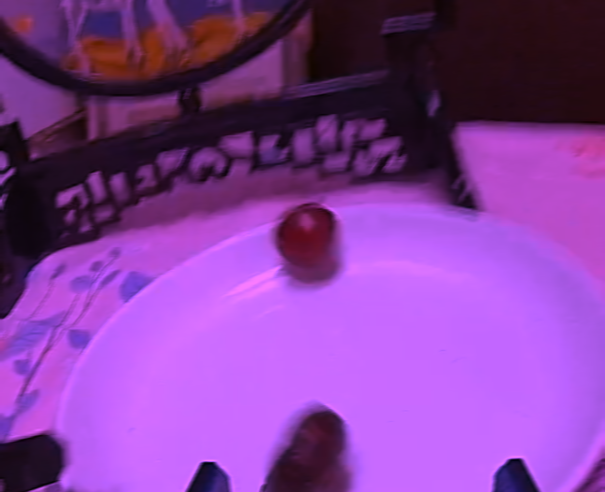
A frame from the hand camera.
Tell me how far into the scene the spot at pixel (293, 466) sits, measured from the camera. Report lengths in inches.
~7.6in
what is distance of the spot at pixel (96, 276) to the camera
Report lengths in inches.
~16.5in
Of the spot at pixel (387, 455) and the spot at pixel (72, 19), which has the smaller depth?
the spot at pixel (387, 455)
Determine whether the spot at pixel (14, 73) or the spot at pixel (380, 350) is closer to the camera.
the spot at pixel (380, 350)
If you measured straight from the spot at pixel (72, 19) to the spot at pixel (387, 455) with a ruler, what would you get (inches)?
~14.7in
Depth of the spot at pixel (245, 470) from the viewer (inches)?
~9.1in
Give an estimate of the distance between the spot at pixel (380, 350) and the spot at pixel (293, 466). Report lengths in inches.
~4.0in
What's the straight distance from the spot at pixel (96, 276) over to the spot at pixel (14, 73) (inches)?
~45.1in
